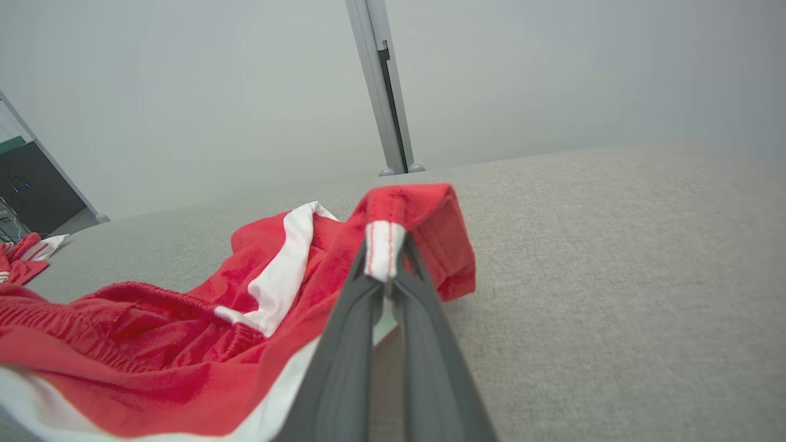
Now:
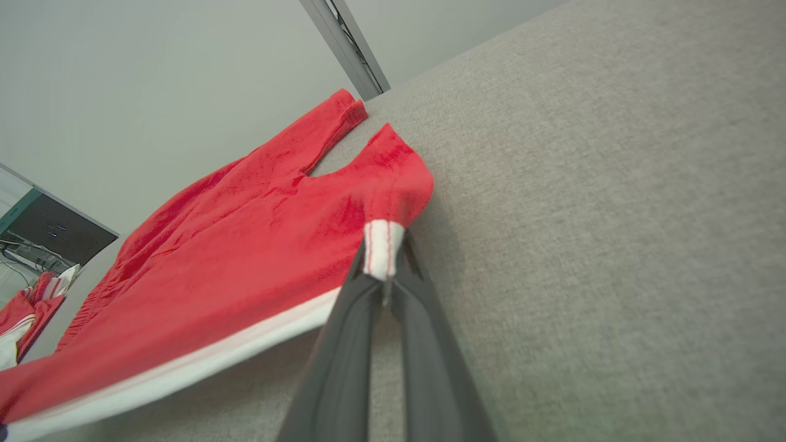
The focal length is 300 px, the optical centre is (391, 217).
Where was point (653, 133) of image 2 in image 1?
[645, 275]
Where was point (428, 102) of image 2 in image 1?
[471, 196]
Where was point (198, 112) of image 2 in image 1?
[235, 127]
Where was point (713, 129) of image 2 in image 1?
[685, 284]
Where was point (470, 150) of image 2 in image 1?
[509, 248]
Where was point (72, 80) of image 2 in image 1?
[128, 62]
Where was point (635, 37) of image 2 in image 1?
[636, 199]
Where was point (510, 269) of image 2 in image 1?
[541, 349]
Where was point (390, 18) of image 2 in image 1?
[432, 109]
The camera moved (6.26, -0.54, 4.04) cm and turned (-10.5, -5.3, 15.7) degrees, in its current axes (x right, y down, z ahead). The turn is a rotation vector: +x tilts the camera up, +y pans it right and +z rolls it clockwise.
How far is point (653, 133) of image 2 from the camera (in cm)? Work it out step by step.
Match in image 1: (645, 275)
Lens distortion: too large to triangulate
Depth ≈ 13.2 cm
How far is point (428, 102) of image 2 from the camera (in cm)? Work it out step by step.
Match in image 1: (471, 196)
Lens distortion: small
With the camera's turn undone = (471, 196) rotated by (10.5, 5.3, -15.7) degrees = (488, 112)
Disparity in x = 488 - 428 = 60 px
Pixels from centre = 488 - 391 = 97 px
Depth = (focal length * move right - pixels from centre * move ahead) / disparity = (300 * 6.26 - 97 * 4.04) / 60 = (1878 - 391.88) / 60 = 1486.12 / 60 = 24.8 cm
